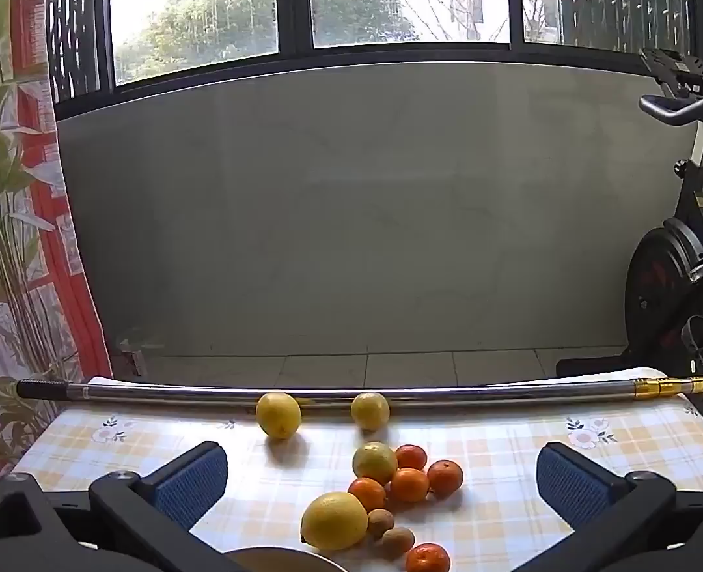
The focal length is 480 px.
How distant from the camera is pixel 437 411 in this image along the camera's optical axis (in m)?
0.60

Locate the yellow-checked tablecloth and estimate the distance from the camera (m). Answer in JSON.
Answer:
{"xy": [646, 448], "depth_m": 0.478}

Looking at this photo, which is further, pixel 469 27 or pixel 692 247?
pixel 469 27

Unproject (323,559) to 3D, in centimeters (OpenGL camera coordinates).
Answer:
(-2.7, -23.2, -36.9)

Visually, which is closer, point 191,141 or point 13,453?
point 13,453

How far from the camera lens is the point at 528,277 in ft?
5.08

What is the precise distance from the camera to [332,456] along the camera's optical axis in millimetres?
541

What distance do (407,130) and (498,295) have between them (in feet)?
2.03

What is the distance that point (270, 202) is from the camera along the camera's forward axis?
156.5cm

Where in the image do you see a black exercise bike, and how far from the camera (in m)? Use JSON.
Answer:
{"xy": [682, 287], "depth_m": 1.030}

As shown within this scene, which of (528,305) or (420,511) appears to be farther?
(528,305)

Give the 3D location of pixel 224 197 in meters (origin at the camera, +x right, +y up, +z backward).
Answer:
(-0.422, 0.298, -1.574)

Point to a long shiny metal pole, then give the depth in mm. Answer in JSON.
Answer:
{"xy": [448, 395], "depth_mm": 600}

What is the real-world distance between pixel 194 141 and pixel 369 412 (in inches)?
49.69

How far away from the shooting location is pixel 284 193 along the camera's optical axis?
1550mm

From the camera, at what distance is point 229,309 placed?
1722mm

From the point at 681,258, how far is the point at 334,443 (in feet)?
3.45

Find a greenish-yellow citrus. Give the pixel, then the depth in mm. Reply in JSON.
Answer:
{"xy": [375, 462], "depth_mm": 472}

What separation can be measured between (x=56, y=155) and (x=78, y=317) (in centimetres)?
38.9

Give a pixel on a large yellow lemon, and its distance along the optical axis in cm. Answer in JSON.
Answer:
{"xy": [334, 520], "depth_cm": 39.4}

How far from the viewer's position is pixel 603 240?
146.4 centimetres

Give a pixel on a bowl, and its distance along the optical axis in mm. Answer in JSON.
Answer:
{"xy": [286, 561], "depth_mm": 378}

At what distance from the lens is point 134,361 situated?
1.65 m
